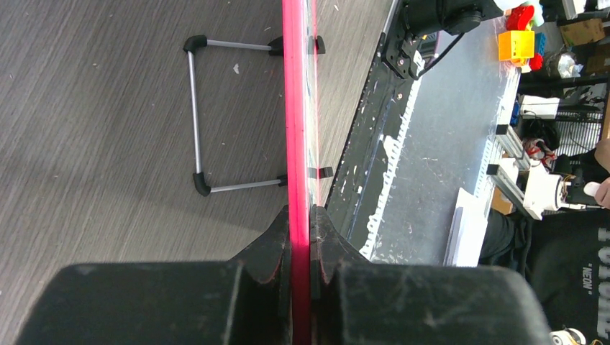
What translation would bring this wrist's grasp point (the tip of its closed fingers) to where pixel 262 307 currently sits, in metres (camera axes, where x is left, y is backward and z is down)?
(0.004, 0.101, 0.003)

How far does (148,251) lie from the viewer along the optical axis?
295mm

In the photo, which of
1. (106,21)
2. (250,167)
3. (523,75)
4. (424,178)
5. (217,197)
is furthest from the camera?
(523,75)

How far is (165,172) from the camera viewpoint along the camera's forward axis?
29.9 centimetres

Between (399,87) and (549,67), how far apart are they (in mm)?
2878

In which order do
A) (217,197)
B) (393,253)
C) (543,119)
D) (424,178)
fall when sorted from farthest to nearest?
1. (543,119)
2. (424,178)
3. (393,253)
4. (217,197)

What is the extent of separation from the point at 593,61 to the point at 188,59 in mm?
5252

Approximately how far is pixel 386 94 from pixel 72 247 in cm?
45.5

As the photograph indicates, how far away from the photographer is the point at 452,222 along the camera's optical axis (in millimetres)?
688

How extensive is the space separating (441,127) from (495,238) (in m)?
0.584

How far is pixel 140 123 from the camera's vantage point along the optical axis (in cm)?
28.2

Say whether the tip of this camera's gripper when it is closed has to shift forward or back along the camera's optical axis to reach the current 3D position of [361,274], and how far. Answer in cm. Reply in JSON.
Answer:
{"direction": "back", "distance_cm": 11.6}

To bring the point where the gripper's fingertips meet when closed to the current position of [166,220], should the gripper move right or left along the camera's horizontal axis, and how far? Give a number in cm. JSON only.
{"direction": "left", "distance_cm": 13.3}

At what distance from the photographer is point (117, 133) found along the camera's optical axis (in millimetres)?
271

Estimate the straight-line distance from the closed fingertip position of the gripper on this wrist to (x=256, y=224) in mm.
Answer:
230

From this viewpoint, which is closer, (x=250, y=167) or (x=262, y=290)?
(x=262, y=290)

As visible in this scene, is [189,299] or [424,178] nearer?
[189,299]

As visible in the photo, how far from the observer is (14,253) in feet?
0.766

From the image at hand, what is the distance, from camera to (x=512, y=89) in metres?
0.865

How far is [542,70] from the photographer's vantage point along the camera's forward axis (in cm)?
262.1

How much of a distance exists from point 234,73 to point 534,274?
1121 mm

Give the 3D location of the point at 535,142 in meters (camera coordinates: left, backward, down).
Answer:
(-2.330, -3.104, -0.322)

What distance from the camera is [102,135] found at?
264 millimetres

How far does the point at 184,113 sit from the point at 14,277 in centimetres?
18.7

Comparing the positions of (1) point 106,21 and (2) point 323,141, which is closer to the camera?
(1) point 106,21

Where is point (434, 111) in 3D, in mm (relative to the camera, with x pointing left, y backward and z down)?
(-255, -606, -123)

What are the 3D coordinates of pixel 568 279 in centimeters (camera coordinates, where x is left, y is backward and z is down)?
(-78.6, -91.6, 31.4)
